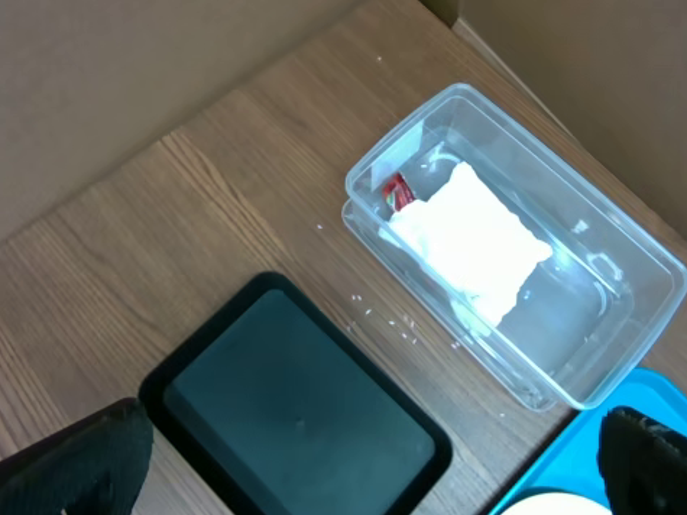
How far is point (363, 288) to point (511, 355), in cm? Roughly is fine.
17 centimetres or so.

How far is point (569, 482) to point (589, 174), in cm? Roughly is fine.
37 centimetres or so.

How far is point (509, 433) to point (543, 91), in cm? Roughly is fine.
44 centimetres or so.

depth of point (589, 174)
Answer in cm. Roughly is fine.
It's about 59 centimetres away.

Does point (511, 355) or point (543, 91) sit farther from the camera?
That's point (543, 91).

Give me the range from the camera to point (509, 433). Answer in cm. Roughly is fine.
The camera is 48 centimetres from point (509, 433).

